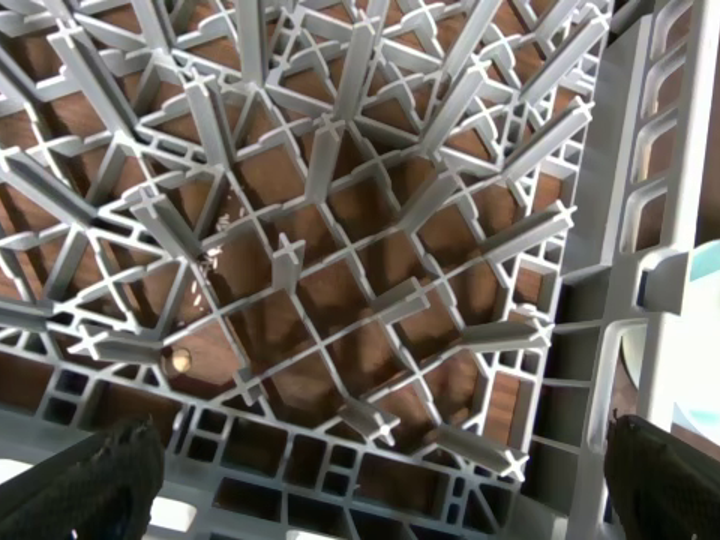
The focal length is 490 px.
Would you say the spot at pixel [593, 104] sits under 20cm away from the camera? Answer yes or no.
No
Would you say the spot at pixel [510, 90] sits under 50cm away from the camera? Answer yes or no.
Yes
Would you say the spot at pixel [462, 273] sits under 70cm away from the camera? Answer yes or no.
Yes
Would you say the spot at pixel [693, 24] sits under 9.9cm away from the camera? Answer yes or no.
No
Would you say the spot at pixel [140, 158] sits under 20cm away from the camera? Answer yes or no.
No
Would you say the spot at pixel [14, 213] sits under 20cm away from the camera? Answer yes or no.
No
From the camera, how far is the spot at pixel [540, 62] in cm? Number only.
32.7
